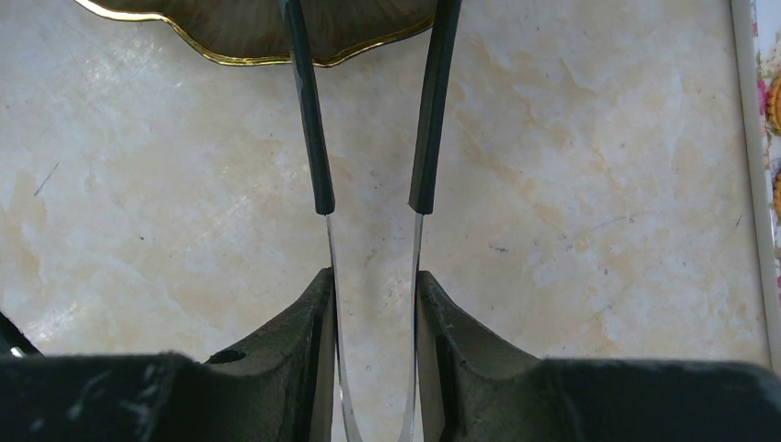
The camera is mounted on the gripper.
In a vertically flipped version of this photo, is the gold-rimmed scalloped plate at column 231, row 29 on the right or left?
left

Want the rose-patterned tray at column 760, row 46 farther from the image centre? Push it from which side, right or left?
left

